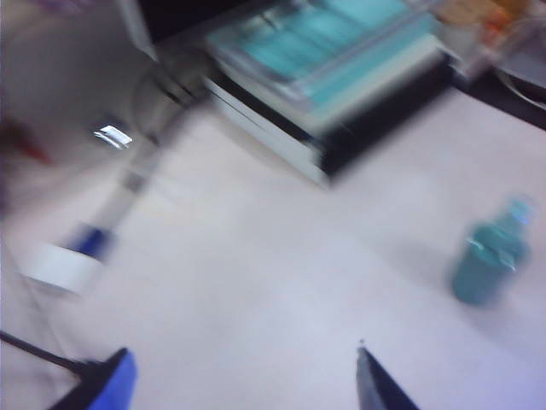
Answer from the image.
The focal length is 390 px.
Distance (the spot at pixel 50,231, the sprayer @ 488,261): 45.0 centimeters.
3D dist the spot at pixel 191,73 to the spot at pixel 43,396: 42.2 centimeters.
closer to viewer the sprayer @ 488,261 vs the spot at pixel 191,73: The sprayer @ 488,261.
